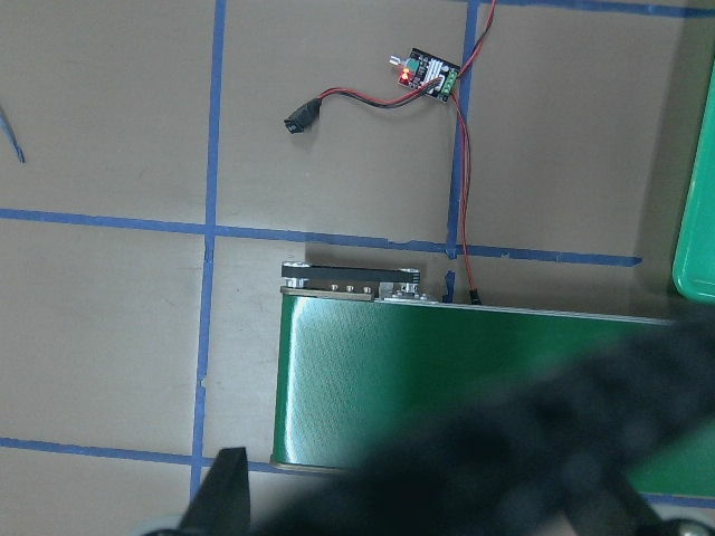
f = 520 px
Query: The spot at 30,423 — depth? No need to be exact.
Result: approximately 54 cm
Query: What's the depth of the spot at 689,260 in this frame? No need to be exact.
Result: approximately 49 cm
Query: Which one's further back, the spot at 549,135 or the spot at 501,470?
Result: the spot at 549,135
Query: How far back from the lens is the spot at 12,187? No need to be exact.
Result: approximately 52 cm
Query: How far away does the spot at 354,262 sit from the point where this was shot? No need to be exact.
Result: approximately 51 cm
